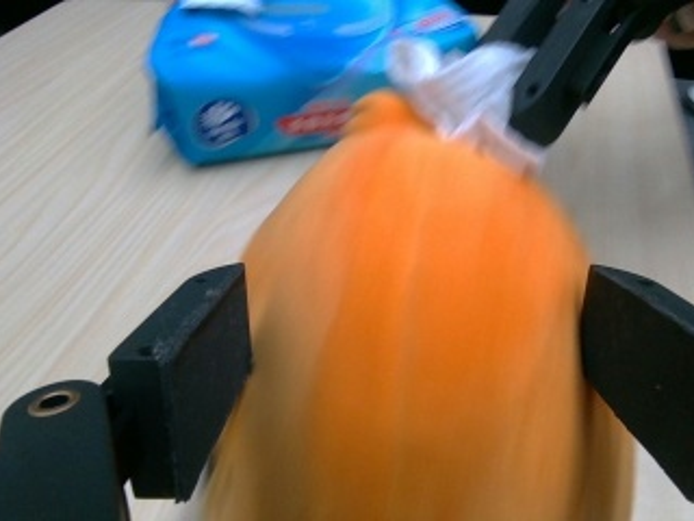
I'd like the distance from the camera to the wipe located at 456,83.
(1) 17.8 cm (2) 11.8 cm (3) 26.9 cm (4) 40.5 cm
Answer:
2
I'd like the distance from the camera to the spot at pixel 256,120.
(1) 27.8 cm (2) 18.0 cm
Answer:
1
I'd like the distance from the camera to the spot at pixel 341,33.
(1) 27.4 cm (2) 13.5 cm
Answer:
1
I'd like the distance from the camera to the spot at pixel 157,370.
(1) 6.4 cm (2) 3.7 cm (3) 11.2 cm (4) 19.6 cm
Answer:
1
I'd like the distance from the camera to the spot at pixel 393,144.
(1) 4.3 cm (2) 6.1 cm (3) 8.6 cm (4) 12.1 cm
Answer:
4
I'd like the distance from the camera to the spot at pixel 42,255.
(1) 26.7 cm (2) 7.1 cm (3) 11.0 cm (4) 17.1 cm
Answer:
1
